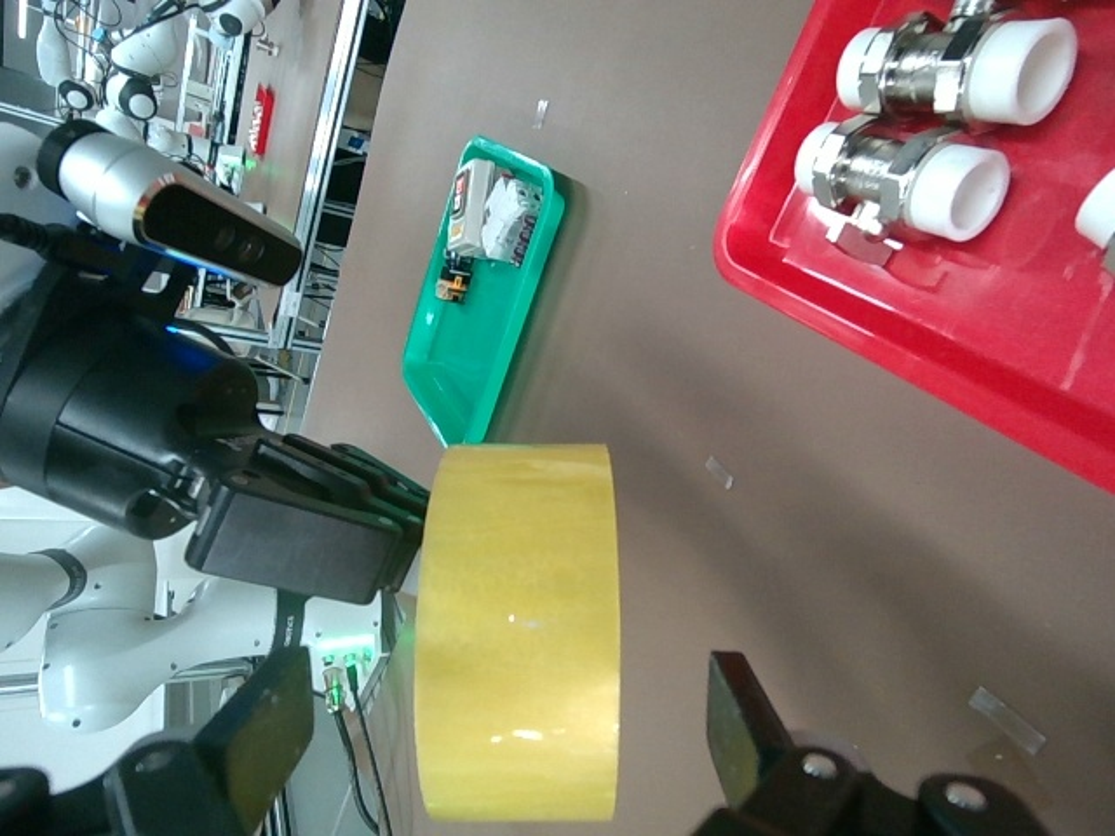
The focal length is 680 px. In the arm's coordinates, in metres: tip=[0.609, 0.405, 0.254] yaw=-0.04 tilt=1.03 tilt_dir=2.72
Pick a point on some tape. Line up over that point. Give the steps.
Tape: at (520, 627)
Going straight down, the gripper lands at: (517, 666)
Gap right in the image: about 0.002 m
Gap up in the image: about 0.009 m
Image right, in the arm's axes = (cos(yaw), sin(yaw)) = (cos(-0.04), sin(-0.04)) = (0.999, -0.040)
Image up, in the arm's axes = (-sin(yaw), cos(yaw)) = (0.040, 0.999)
Move = gap right * image right + gap up * image up = 0.002 * (0.999, -0.040) + 0.009 * (0.040, 0.999) = (0.002, 0.009) m
Target = tip + move = (0.609, 0.405) + (0.002, 0.009) = (0.611, 0.414) m
Distance to move = sqrt(0.002^2 + 0.009^2) = 0.009 m
Lined up already (within 0.02 m)? 0.009 < 0.02, so yes
